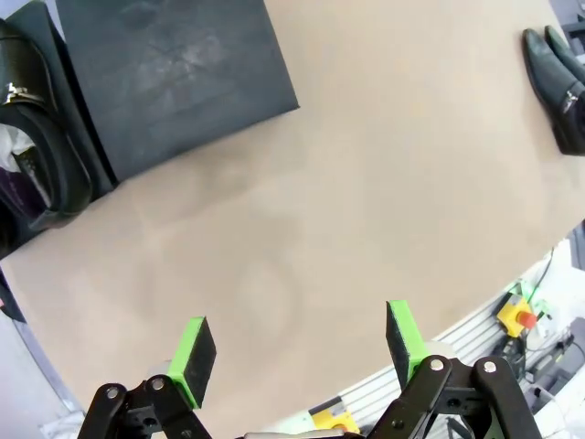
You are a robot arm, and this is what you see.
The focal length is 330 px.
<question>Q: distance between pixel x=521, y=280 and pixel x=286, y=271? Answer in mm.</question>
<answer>627mm</answer>
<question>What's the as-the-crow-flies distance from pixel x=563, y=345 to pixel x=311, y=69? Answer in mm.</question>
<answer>1076mm</answer>
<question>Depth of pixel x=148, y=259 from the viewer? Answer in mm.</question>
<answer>391mm</answer>
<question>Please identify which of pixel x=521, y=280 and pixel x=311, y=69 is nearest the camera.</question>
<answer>pixel x=311, y=69</answer>
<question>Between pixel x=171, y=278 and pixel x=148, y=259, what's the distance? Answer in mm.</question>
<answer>38mm</answer>
